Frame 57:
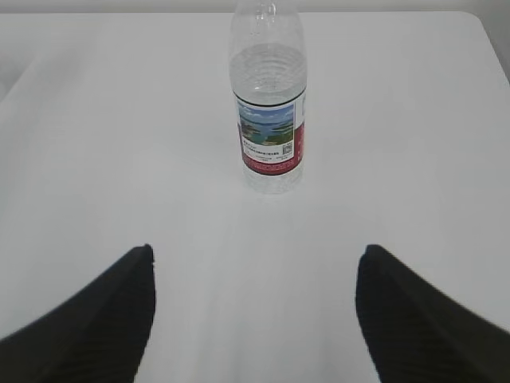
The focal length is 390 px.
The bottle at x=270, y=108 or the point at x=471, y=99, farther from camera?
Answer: The point at x=471, y=99.
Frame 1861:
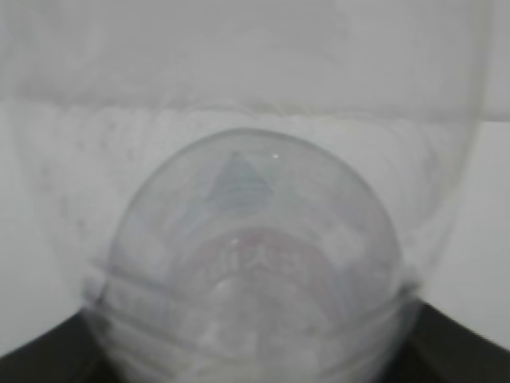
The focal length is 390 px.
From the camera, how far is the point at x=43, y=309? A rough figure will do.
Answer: 22 cm.
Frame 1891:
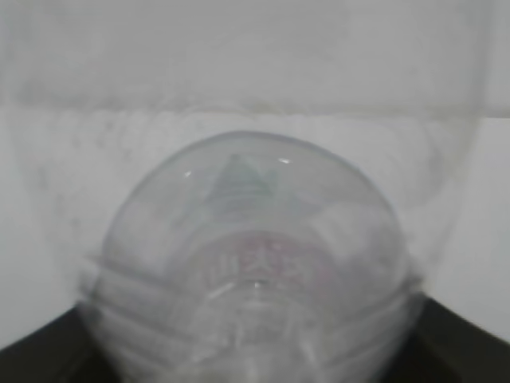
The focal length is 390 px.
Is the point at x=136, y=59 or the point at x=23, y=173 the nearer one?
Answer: The point at x=23, y=173.
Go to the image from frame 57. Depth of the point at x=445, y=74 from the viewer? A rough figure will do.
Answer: 51 cm.
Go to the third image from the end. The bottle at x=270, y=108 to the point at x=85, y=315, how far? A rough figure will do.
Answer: 25 cm.
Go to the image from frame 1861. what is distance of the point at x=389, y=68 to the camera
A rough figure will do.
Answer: 35 cm.
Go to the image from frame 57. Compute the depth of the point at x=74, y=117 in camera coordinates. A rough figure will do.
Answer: 49 cm.
